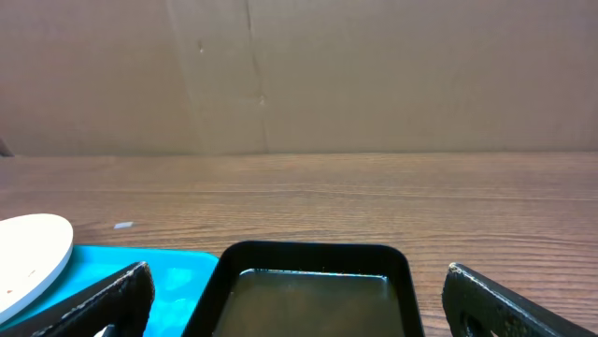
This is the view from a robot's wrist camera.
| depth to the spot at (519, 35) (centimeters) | 49 |
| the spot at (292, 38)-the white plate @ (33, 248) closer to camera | white plate @ (33, 248) |
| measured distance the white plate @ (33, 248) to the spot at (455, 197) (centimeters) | 59 |
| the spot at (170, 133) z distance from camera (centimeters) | 68 |
